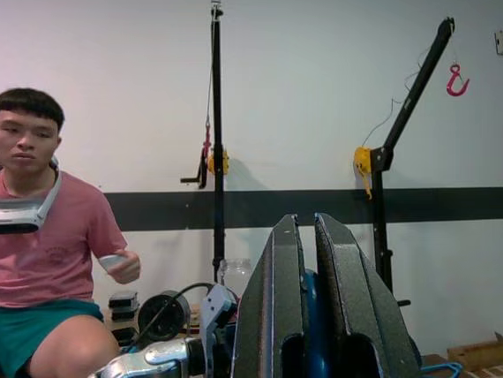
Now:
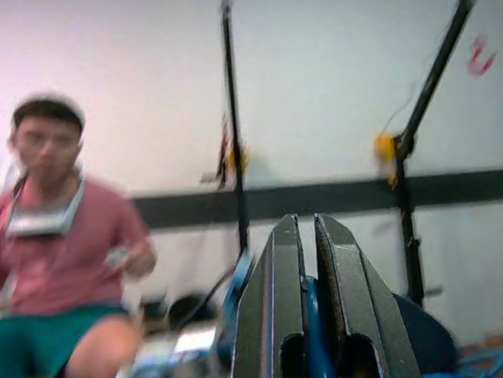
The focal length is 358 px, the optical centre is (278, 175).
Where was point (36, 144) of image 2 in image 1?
[13, 135]
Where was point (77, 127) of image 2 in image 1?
[56, 121]
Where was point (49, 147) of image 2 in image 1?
[27, 139]
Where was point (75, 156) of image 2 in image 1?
[53, 150]
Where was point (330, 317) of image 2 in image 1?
on the gripper
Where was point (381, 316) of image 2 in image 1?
on the gripper
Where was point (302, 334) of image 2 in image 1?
on the gripper
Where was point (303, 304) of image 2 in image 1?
on the gripper
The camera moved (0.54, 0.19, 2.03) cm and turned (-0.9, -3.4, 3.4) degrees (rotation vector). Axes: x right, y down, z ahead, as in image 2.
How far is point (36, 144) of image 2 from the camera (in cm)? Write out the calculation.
Match in image 1: (13, 135)
Lens distortion: small
Without the rotation = (13, 135) rotated by (0.9, 3.4, -3.4) degrees = (42, 146)
Parallax in x = 42 − 36 = 6 px, too small to triangulate
Estimated depth ≈ 99.8 cm
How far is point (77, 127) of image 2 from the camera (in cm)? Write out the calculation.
Match in image 1: (56, 121)
Lens distortion: small
Without the rotation = (56, 121) rotated by (0.9, 3.4, -3.4) degrees = (81, 129)
Parallax in x = 81 − 77 = 4 px, too small to triangulate
Estimated depth ≈ 108.6 cm
